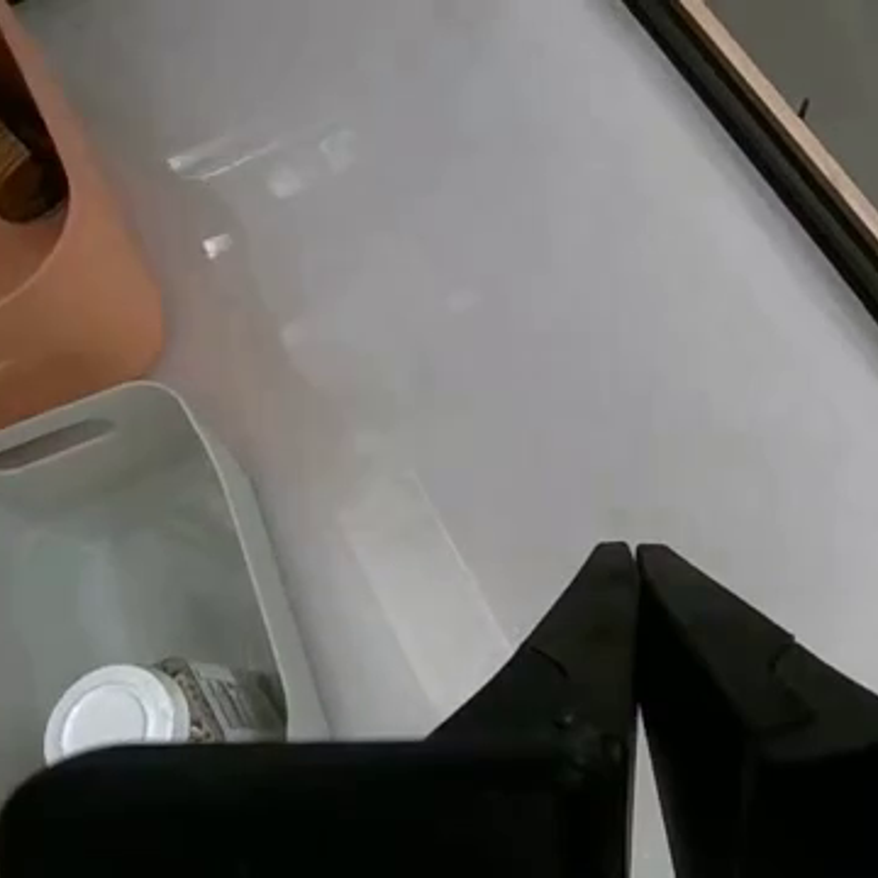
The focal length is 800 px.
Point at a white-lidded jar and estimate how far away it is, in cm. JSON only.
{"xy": [174, 703], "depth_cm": 27.6}
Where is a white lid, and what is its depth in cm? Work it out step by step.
Pixel: (120, 706)
Edge pixels: (51, 719), (181, 697)
Size in pixels = √((181 - 51)² + (719 - 697)²) = 132 px
True size ≈ 4.3 cm
Distance from the camera = focal length × true size / size in pixels = 800 × 4.3 / 132 = 26.1 cm
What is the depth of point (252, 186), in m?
0.479
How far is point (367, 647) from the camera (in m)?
0.386
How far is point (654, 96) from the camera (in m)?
0.497
